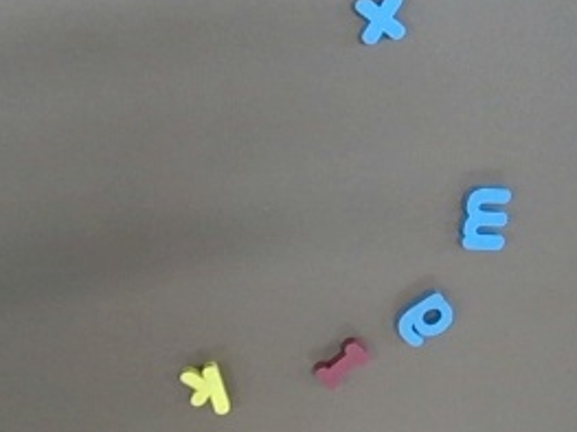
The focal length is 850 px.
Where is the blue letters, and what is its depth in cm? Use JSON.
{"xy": [488, 222], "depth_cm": 47.9}
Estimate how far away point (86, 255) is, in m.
0.483
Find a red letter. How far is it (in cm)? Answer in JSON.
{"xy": [338, 365], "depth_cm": 50.6}
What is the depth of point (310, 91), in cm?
45.5
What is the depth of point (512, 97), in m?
0.460
